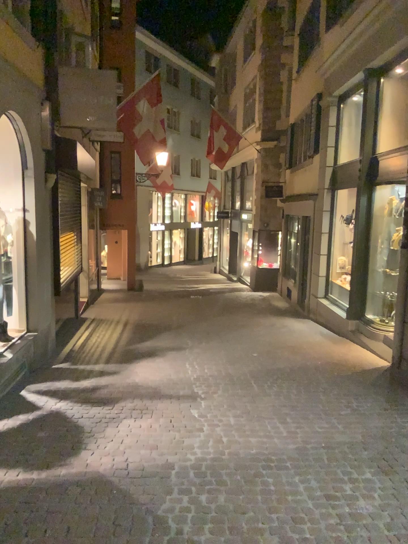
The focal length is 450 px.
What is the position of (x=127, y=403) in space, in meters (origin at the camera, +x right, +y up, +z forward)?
(-0.73, -1.33, 4.38)

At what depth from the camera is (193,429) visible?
386cm

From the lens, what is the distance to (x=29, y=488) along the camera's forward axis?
9.39ft

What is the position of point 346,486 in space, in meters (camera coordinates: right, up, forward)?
(0.95, -1.47, 3.02)

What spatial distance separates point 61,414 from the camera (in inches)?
160

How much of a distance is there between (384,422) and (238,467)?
5.46 ft

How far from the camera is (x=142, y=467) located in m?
3.18

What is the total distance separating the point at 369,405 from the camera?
4539 mm

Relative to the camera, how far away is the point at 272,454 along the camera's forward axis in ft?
11.3

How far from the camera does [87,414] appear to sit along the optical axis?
409cm

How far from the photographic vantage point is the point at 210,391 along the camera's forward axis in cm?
486

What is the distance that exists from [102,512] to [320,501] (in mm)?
1342

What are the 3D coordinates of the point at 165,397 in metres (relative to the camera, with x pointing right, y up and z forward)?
(-0.38, -1.34, 4.61)

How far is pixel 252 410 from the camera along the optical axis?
171 inches
